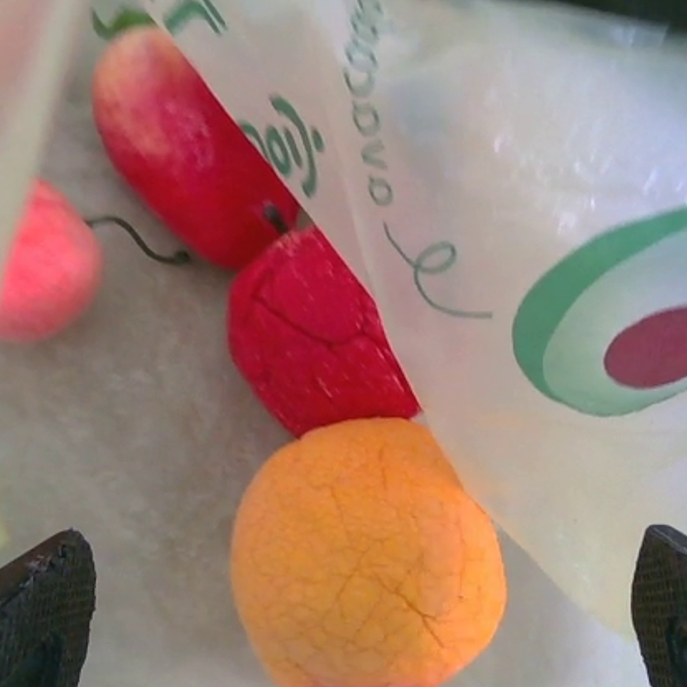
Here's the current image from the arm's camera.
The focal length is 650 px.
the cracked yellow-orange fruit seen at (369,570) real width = 5.4cm
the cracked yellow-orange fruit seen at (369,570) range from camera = 13.0cm
